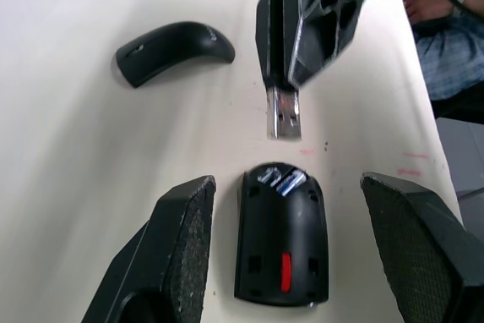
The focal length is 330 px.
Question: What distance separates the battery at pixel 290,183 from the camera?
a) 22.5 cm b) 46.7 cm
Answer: a

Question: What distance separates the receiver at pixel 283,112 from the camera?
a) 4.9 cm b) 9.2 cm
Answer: b

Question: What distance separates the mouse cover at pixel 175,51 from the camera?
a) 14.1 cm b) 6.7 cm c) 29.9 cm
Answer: c

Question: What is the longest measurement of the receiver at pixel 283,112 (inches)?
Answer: 0.6 in.

